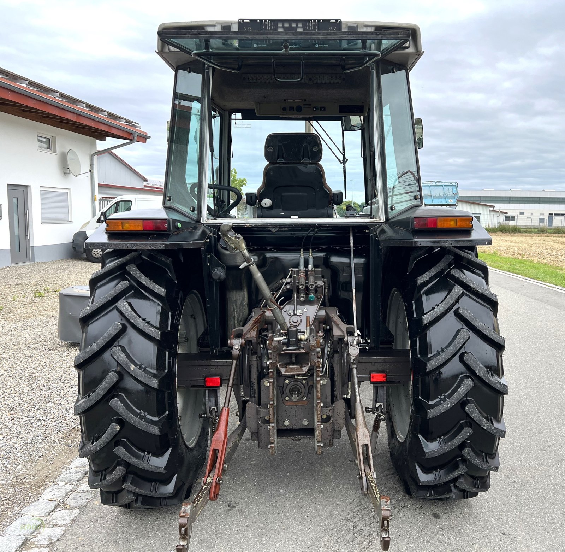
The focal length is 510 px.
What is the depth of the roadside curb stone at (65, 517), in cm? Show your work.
Edges: (48, 521), (78, 513)
Physical size ~ 17.7 cm
Apparent size = sqrt((78 - 48)**2 + (521 - 513)**2) = 31 px
Distance from the camera = focal length * physical size / apparent size = 510 * 17.7 / 31 = 291.2 cm
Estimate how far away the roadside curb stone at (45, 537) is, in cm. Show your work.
Edges: (30, 541), (65, 529)
Physical size ~ 19.4 cm
Apparent size = sqrt((65 - 30)**2 + (541 - 529)**2) = 37 px
Distance from the camera = focal length * physical size / apparent size = 510 * 19.4 / 37 = 267.4 cm
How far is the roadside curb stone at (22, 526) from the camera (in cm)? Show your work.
Edges: (3, 534), (42, 520)
Physical size ~ 22.8 cm
Apparent size = sqrt((42 - 3)**2 + (534 - 520)**2) = 41 px
Distance from the camera = focal length * physical size / apparent size = 510 * 22.8 / 41 = 283.6 cm
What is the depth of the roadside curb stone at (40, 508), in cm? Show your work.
Edges: (21, 512), (58, 503)
Physical size ~ 22.3 cm
Apparent size = sqrt((58 - 21)**2 + (512 - 503)**2) = 38 px
Distance from the camera = focal length * physical size / apparent size = 510 * 22.3 / 38 = 299.3 cm
